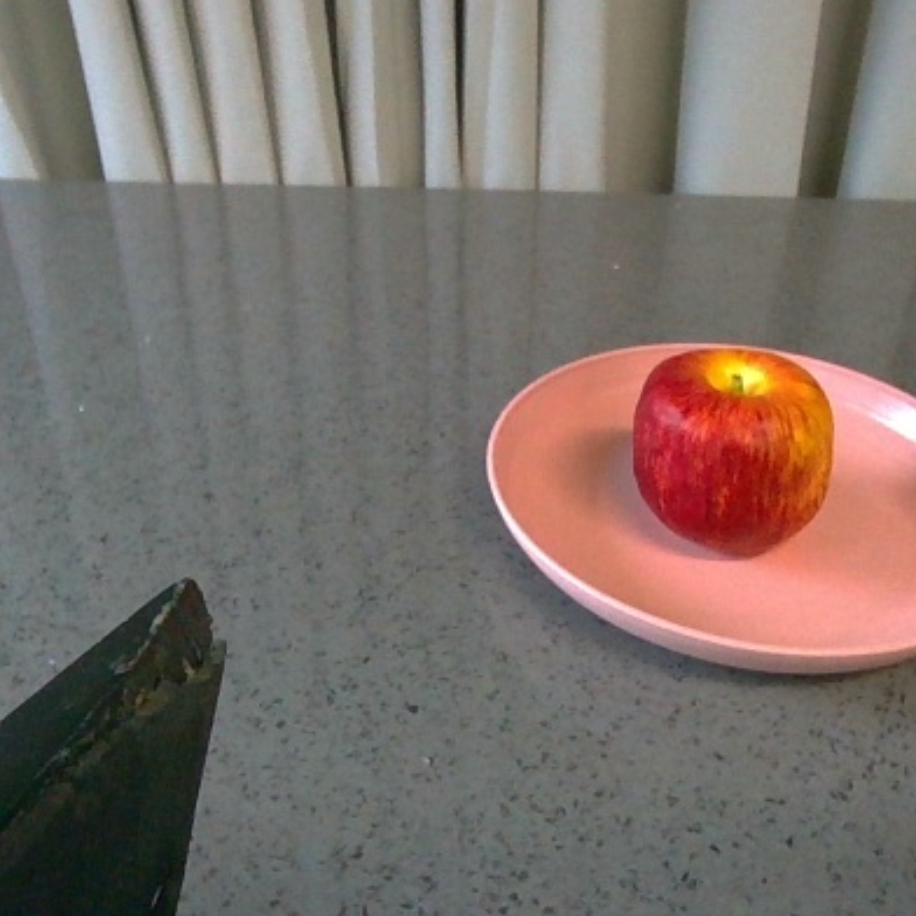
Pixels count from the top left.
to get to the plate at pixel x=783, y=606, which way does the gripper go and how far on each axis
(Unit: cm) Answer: About 8.7 cm to the right, 14.9 cm down and 16.0 cm forward.
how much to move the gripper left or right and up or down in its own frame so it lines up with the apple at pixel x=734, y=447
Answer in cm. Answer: Aligning the claw with the apple at pixel x=734, y=447 in the gripper's own frame takes 6.6 cm to the right and 9.5 cm down.
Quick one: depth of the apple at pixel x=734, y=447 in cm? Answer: The camera is 30.1 cm from the apple at pixel x=734, y=447.
